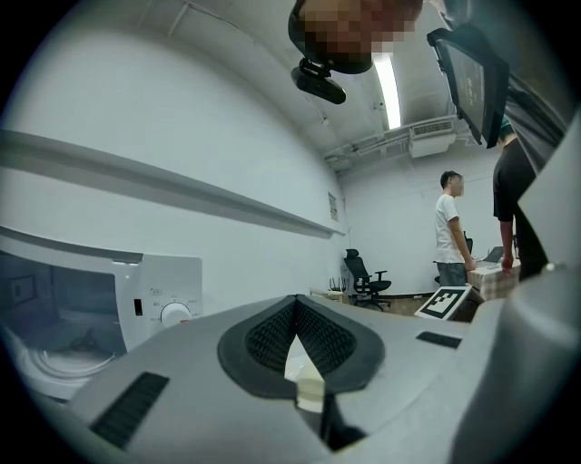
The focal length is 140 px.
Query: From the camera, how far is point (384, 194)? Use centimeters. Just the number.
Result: 244
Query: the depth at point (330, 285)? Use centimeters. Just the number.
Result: 216
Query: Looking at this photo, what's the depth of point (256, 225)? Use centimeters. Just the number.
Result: 117
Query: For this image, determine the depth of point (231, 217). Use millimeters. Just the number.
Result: 984
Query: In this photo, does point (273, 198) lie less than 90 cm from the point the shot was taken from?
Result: no
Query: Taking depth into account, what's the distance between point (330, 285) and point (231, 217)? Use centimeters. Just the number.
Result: 192
